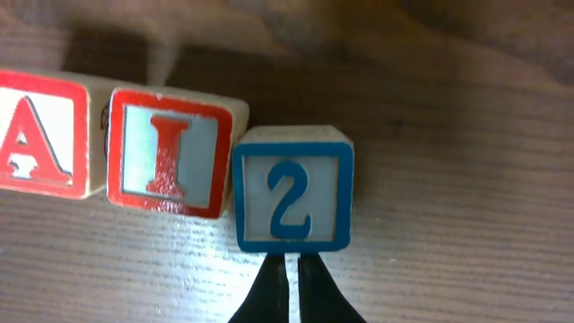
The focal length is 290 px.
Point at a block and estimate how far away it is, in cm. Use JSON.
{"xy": [293, 160], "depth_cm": 7.1}
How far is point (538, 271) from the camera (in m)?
0.111
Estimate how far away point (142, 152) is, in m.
0.071
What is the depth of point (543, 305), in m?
0.114
